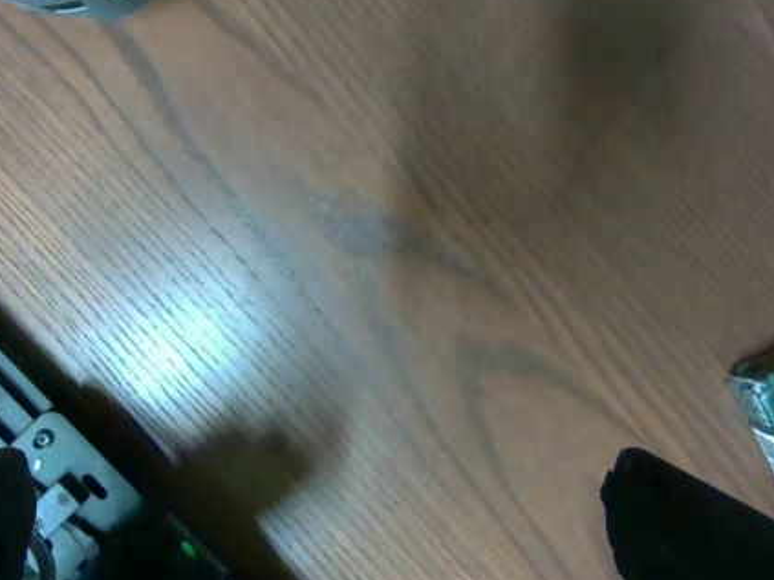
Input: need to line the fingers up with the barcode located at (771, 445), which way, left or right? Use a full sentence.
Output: To grasp the barcode located at (771, 445), the jaws have to slide right.
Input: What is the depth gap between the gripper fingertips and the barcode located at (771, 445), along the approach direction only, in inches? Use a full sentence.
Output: Along where the gripper points, the separation between its tips and the barcode located at (771, 445) is 6.3 inches.
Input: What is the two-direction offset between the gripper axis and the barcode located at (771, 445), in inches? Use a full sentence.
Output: The in-plane displacement from the gripper axis to the barcode located at (771, 445) amounts to 9.1 inches to the right and 5.4 inches down.
